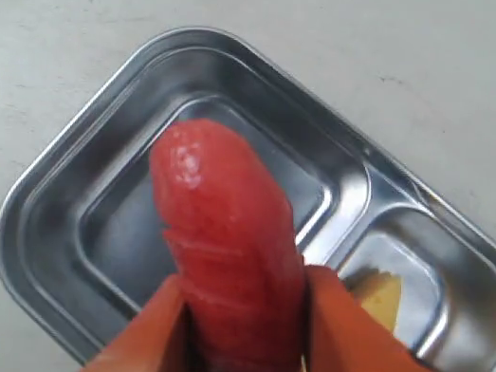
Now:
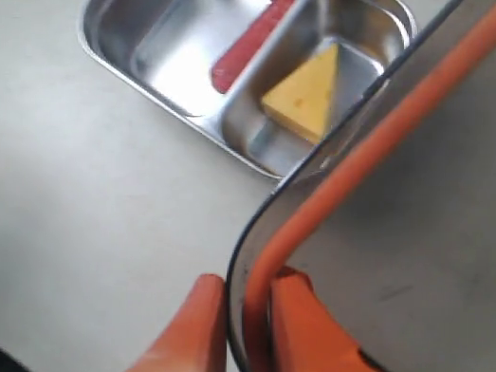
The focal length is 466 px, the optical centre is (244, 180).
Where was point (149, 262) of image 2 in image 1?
out of view
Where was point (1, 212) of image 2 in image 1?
out of view
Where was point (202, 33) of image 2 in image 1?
hidden
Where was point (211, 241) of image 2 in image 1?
out of view
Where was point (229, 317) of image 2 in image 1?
on the gripper
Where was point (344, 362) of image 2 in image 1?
on the gripper
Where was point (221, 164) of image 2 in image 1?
out of view
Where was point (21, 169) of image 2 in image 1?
out of view
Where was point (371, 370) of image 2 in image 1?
on the gripper
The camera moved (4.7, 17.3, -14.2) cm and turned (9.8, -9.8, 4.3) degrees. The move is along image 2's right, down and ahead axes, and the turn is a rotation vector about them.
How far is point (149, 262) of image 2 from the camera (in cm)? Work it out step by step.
In image 1: out of view, so can't triangulate
Depth by eye ≈ 35.3 cm
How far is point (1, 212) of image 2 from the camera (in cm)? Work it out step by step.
In image 1: out of view, so can't triangulate
Depth by eye ≈ 38.2 cm
